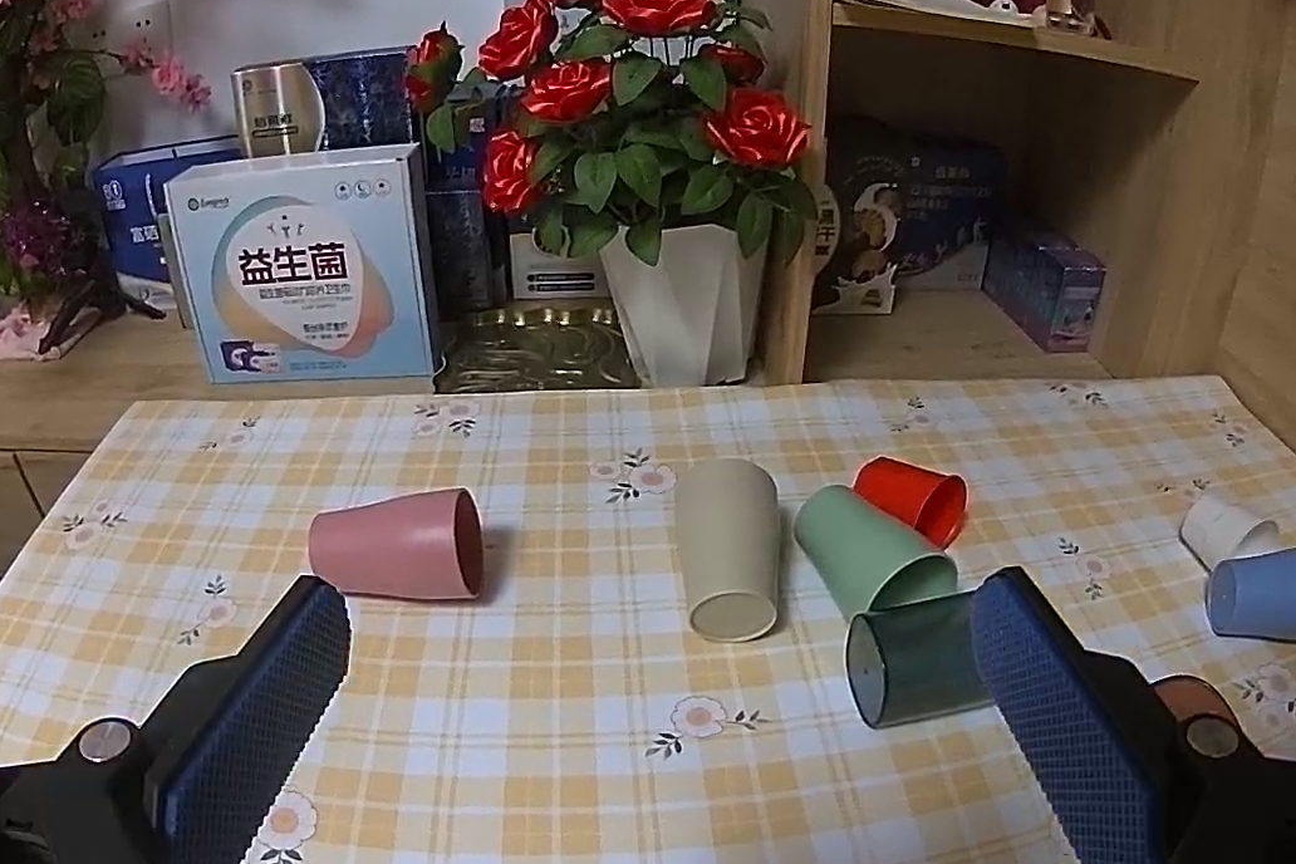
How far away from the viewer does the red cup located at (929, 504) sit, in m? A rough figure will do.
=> I'd estimate 0.53m.
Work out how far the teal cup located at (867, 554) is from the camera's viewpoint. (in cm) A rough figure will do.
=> Depth: 44cm.
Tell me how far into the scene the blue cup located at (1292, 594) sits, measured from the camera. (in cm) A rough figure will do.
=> About 38cm from the camera.
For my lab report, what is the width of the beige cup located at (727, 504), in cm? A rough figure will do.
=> I'd put it at 6cm.
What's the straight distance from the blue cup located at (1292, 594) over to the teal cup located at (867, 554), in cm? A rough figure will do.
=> Roughly 32cm.
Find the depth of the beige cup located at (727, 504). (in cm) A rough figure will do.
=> Roughly 48cm.
